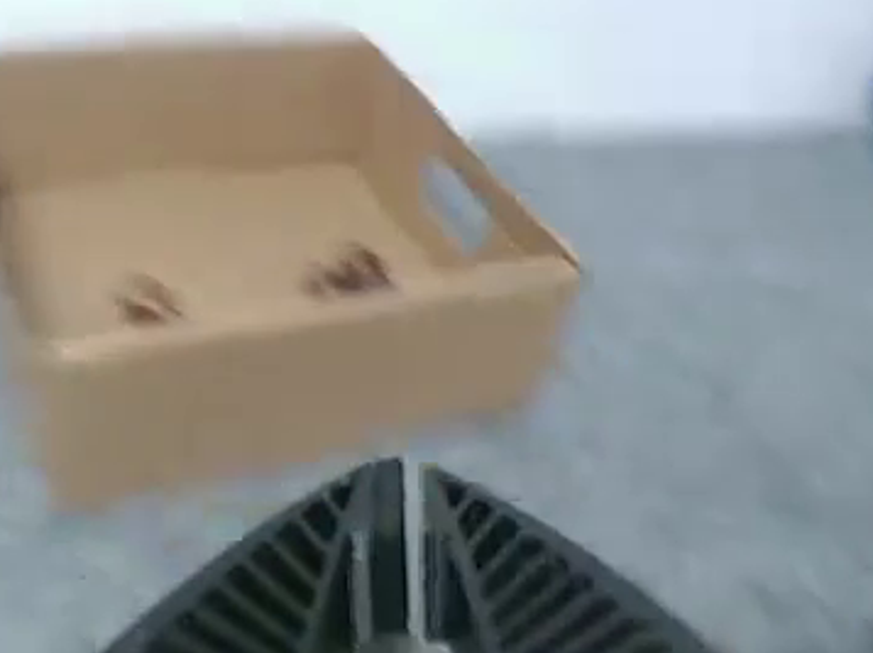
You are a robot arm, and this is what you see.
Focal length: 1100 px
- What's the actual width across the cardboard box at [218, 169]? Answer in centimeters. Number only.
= 20.2
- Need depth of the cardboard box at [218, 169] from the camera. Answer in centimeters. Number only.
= 53.3
